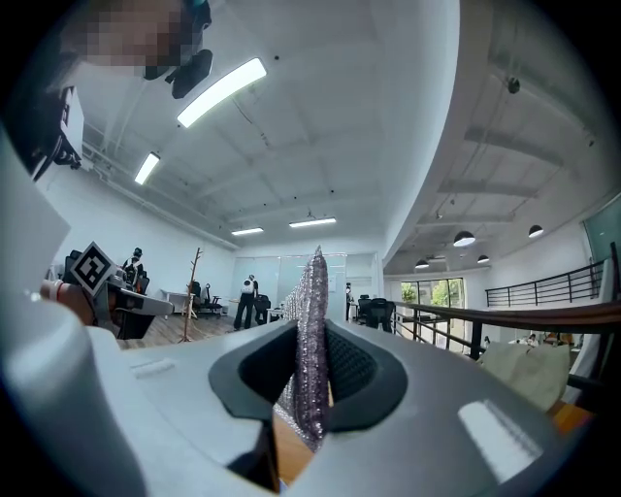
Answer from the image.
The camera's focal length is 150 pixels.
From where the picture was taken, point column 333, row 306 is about 3.98 m away.
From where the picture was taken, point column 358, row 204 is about 3.97 m away.
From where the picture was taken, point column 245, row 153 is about 2.68 m away.
